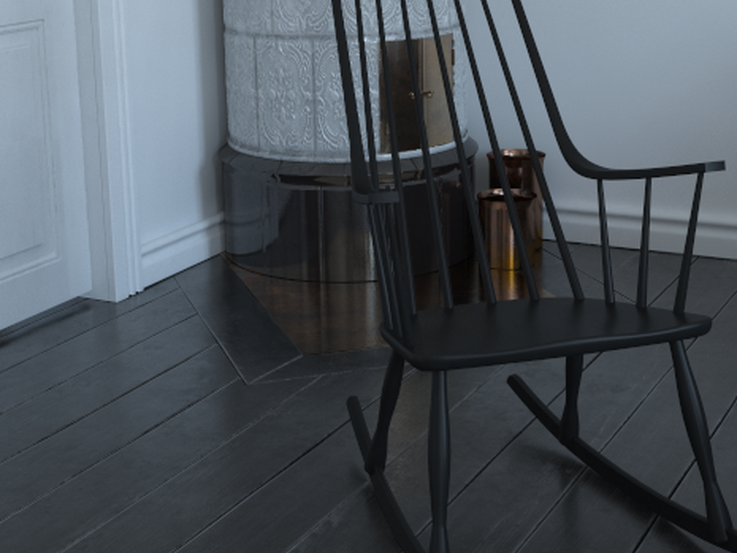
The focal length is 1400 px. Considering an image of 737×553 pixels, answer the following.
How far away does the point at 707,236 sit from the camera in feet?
13.3

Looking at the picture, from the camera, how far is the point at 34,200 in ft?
11.5

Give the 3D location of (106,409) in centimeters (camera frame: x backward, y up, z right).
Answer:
(-301, -28, -56)

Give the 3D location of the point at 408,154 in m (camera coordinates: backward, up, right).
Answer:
(-3.84, 0.34, 0.11)

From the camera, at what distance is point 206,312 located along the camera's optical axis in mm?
3644

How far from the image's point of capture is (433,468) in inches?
86.0

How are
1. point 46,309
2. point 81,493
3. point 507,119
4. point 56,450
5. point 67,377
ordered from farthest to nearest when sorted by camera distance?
point 507,119 > point 46,309 > point 67,377 > point 56,450 > point 81,493

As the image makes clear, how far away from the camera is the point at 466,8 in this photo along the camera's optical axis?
13.8 ft

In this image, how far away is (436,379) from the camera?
7.19 ft

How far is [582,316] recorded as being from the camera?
7.97 ft

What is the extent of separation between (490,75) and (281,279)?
0.93 meters

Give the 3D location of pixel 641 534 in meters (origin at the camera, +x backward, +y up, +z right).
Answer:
(-2.44, -0.44, 0.46)

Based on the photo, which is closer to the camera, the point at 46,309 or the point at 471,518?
the point at 471,518

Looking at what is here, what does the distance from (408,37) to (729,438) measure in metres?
1.02

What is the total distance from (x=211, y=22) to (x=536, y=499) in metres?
2.01

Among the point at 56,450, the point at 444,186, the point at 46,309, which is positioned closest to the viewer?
the point at 56,450

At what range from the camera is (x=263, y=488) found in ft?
8.61

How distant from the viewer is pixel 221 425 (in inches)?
115

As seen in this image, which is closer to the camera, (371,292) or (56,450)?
(56,450)

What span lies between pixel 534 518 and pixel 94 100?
5.70ft

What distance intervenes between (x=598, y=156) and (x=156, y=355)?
1.54 metres

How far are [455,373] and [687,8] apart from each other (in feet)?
4.58

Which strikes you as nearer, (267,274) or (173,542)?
(173,542)
